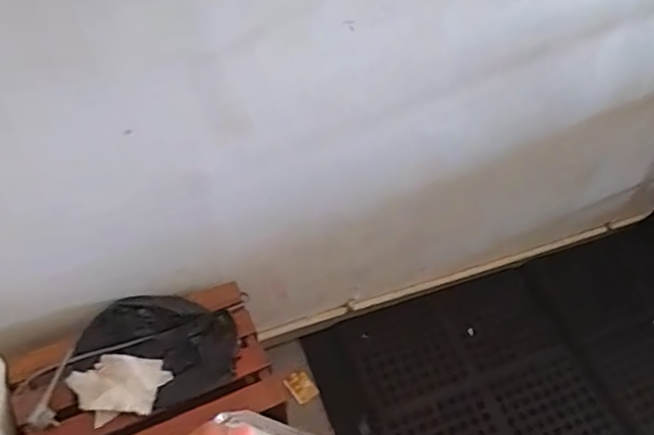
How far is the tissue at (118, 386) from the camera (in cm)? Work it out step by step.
Edges: (75, 397), (172, 374)
Actual size ≈ 19.0 cm
Size in pixels = √((172 − 75)² + (397 − 374)²) = 100 px
Focal length ≈ 580 px
Depth = focal length × actual size ÷ size in pixels = 580 × 19.0 ÷ 100 = 110.2 cm
